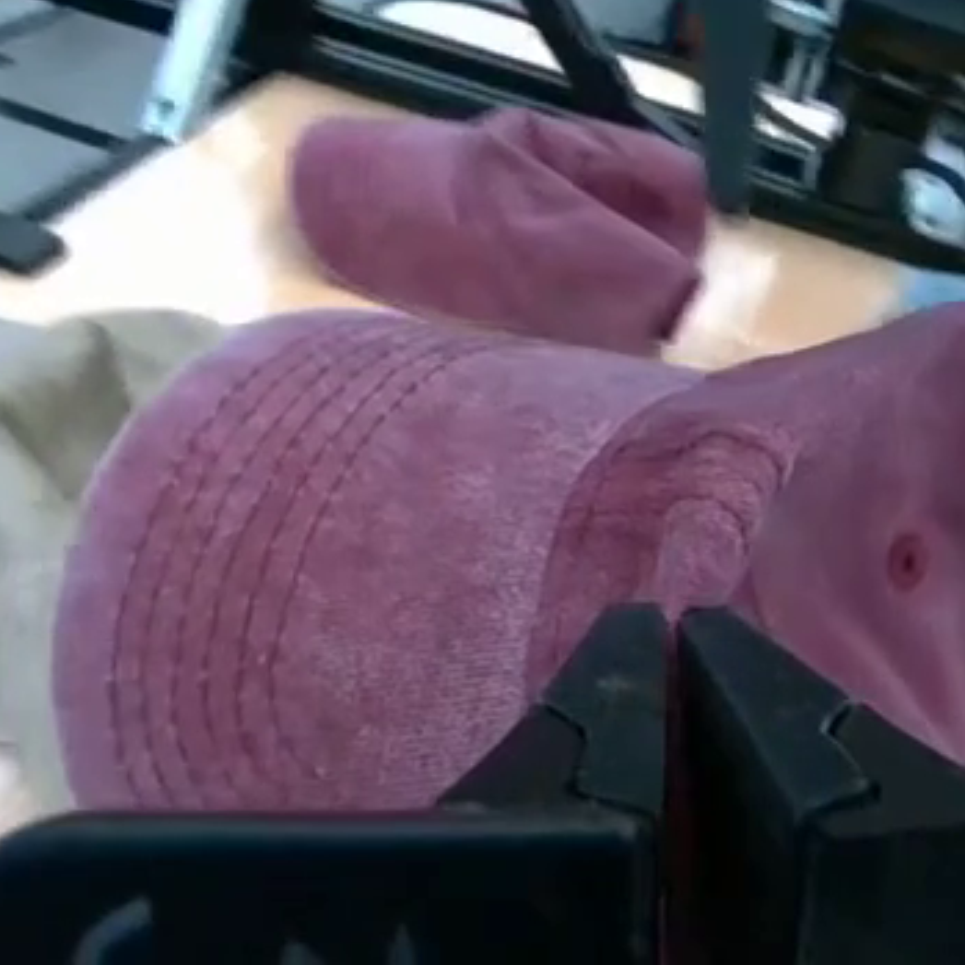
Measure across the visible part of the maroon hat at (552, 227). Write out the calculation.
Actual size: about 19.4 cm
Edge pixels: (292, 187), (701, 250)
Size in the image = sqrt((701 - 292)^2 + (250 - 187)^2) = 414 px
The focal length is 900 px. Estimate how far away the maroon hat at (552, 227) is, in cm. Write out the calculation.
Depth = focal length * actual size / size in the image = 900 * 19.4 / 414 = 42.2 cm
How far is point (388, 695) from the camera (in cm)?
11.3
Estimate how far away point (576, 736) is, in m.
0.07
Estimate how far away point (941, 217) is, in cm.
50.6
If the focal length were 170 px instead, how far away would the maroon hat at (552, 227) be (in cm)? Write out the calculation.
Depth = focal length * actual size / size in the image = 170 * 19.4 / 414 = 8.0 cm
